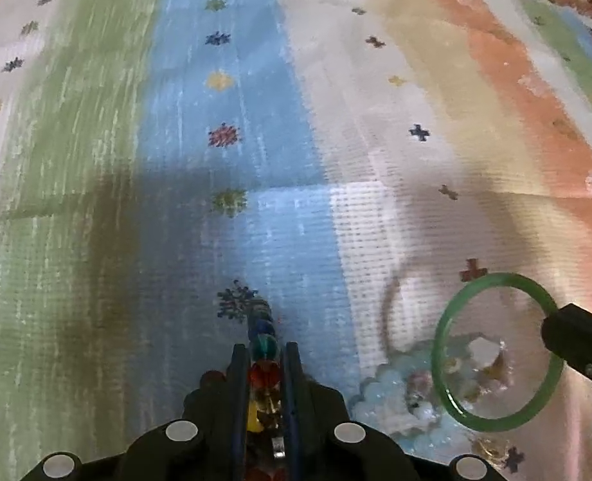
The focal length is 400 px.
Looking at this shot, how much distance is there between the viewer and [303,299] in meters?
0.207

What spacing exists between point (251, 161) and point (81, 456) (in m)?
0.195

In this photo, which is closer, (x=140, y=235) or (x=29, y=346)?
(x=29, y=346)

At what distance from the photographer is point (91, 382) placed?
6.62 inches

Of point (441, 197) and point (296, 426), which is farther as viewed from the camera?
point (441, 197)

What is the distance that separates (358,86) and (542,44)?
0.358m

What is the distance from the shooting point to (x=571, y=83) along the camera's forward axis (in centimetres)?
38.8

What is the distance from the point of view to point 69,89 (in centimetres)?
25.6

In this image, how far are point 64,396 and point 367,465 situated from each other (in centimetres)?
16.5

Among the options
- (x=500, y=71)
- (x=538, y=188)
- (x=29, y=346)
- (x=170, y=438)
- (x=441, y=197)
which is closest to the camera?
(x=170, y=438)

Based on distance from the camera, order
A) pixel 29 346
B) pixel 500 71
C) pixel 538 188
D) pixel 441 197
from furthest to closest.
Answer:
pixel 500 71 → pixel 538 188 → pixel 441 197 → pixel 29 346

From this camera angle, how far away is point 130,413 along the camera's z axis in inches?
6.50

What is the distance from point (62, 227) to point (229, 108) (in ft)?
0.454

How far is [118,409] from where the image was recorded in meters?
0.165

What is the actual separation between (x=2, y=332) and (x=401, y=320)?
22.1 cm

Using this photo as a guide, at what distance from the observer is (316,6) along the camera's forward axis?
0.347m

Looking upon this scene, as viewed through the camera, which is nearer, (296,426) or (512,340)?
(296,426)

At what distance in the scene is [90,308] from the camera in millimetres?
186

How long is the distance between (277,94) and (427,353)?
7.98 inches

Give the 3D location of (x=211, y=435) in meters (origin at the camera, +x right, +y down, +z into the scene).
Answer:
(-0.017, 0.040, 0.072)

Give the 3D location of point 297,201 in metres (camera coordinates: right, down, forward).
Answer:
(0.001, -0.023, 0.233)

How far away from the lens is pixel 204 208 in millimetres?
224

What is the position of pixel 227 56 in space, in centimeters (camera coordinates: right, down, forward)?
(-5.3, -14.9, 29.2)
